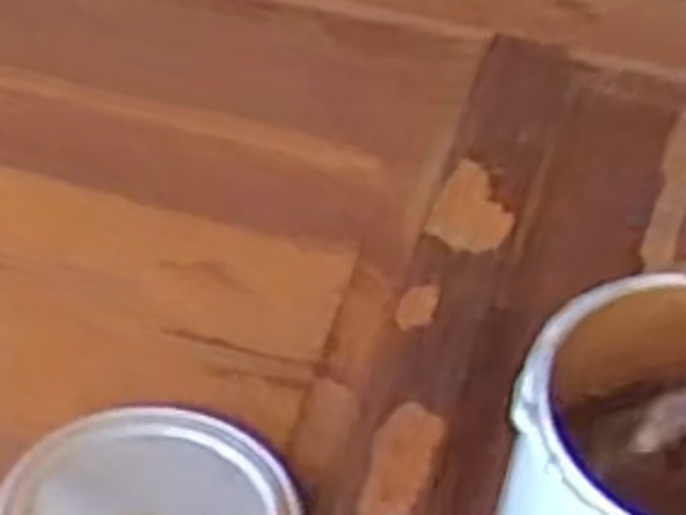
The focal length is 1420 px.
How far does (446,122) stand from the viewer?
44.78 inches

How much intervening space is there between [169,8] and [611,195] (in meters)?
0.395

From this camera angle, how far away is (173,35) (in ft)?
3.853

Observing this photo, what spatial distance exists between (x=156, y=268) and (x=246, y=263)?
0.210 ft

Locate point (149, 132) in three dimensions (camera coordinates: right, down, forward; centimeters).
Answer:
(-15.1, -9.7, 110.8)

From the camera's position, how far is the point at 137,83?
114.1 cm

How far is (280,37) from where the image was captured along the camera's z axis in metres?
1.183

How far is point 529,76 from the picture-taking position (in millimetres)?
1182

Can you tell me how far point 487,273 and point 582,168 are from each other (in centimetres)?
15.1

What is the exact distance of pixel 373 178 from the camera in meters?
1.105

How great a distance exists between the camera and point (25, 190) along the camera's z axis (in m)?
1.052

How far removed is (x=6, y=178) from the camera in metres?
1.060

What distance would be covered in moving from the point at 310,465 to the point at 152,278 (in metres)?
0.182

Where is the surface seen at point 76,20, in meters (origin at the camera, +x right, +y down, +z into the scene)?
(-0.220, -0.195, 1.177)

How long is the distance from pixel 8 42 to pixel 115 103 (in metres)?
0.110

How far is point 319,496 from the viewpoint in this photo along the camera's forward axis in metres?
0.857

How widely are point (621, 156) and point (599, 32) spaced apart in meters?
0.158

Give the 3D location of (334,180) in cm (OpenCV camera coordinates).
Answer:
(-0.7, -5.8, 109.7)
